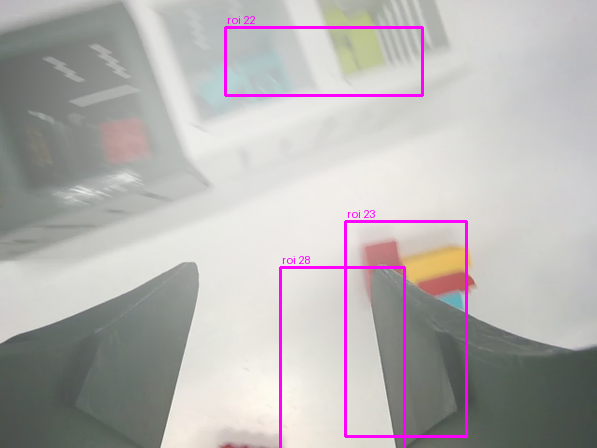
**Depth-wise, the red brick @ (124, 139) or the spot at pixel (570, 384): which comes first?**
The spot at pixel (570, 384)

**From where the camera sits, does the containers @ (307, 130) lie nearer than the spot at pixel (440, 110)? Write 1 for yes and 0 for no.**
1

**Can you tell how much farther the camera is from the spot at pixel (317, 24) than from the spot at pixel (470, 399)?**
15.0 cm

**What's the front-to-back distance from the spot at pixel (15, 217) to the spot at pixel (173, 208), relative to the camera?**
13.5 cm

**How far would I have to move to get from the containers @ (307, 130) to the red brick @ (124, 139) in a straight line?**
15.4 cm

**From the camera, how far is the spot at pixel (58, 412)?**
6.5 cm

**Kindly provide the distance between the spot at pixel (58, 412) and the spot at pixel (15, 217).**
17.7 cm

